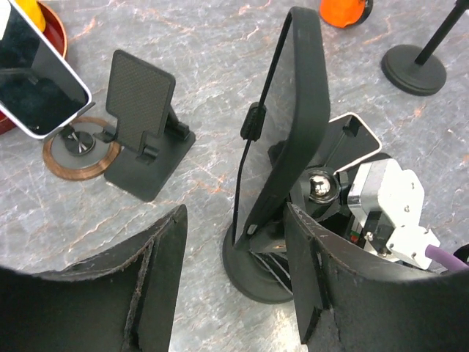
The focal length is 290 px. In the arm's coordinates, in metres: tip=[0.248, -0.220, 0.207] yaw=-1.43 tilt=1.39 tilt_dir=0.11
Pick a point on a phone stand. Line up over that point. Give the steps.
Phone stand: at (253, 275)
Where the gripper would land: (214, 278)
Offset right in the picture ≈ 0.042 m
Offset up in the picture ≈ 0.002 m
Picture right, in the arm's axes = (cos(yaw), sin(yaw)) = (cos(-1.43), sin(-1.43)) = (0.140, -0.990)
Picture up, in the arm's axes = (-sin(yaw), cos(yaw)) = (0.990, 0.140)
Move = offset right × picture right + offset up × picture up = 0.042 × (0.140, -0.990) + 0.002 × (0.990, 0.140) = (0.008, -0.041) m
Target = tip + move = (0.248, -0.220) + (0.008, -0.041) = (0.256, -0.261) m
Distance to move = √(0.008² + (-0.041)²) = 0.042 m
Lined up before the move (within 0.02 m)? 0.042 ≥ 0.02, so no
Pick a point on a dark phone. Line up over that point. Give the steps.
Dark phone: at (293, 125)
Where the gripper would land: (214, 278)
Offset right in the picture ≈ 0.012 m
Offset up in the picture ≈ 0.005 m
Picture right, in the arm's axes = (cos(yaw), sin(yaw)) = (cos(-1.43), sin(-1.43)) = (0.140, -0.990)
Picture up, in the arm's axes = (-sin(yaw), cos(yaw)) = (0.990, 0.140)
Move = offset right × picture right + offset up × picture up = 0.012 × (0.140, -0.990) + 0.005 × (0.990, 0.140) = (0.007, -0.011) m
Target = tip + move = (0.248, -0.220) + (0.007, -0.011) = (0.255, -0.231) m
Distance to move = √(0.007² + (-0.011)²) = 0.013 m
Lined up before the move (within 0.02 m)? 0.013 < 0.02, so yes
